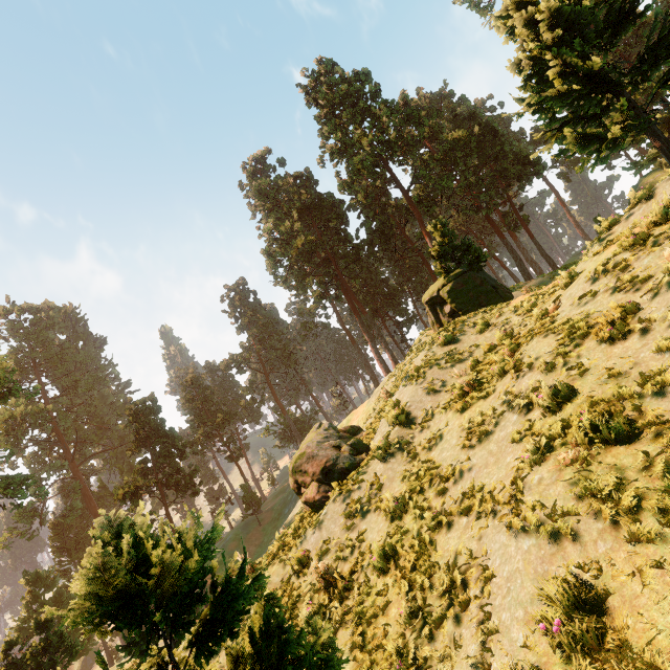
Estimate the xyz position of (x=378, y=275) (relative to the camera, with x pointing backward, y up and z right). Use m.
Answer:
(-54.09, 9.55, 7.02)

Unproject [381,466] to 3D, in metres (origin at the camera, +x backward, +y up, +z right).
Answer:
(-10.37, -4.07, 1.44)

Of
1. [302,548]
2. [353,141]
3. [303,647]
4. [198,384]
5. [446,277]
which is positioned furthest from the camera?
[198,384]

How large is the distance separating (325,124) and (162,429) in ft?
127

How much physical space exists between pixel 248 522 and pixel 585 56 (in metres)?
56.2

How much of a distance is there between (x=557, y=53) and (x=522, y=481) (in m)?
14.7

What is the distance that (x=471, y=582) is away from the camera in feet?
17.4

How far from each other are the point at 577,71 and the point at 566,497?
1411 cm

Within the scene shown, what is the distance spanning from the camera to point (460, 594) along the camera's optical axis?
5188 mm

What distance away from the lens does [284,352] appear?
6091 cm

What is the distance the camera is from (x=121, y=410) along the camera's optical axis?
67.1m

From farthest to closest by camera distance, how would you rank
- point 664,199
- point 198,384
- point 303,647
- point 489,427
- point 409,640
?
1. point 198,384
2. point 664,199
3. point 489,427
4. point 409,640
5. point 303,647

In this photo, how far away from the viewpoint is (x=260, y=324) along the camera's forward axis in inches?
2255

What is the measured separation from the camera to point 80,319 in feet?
242

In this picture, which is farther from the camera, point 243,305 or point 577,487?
point 243,305

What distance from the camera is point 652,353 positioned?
5262 mm

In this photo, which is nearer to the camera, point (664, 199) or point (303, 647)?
point (303, 647)

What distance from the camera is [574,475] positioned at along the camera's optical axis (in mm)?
4613

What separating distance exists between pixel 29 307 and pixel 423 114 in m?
74.0

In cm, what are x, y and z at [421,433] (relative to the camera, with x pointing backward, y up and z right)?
(-1028, -304, 265)

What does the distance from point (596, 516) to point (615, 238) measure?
9163mm

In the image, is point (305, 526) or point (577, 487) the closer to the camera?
point (577, 487)

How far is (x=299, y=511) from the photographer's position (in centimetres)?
3503
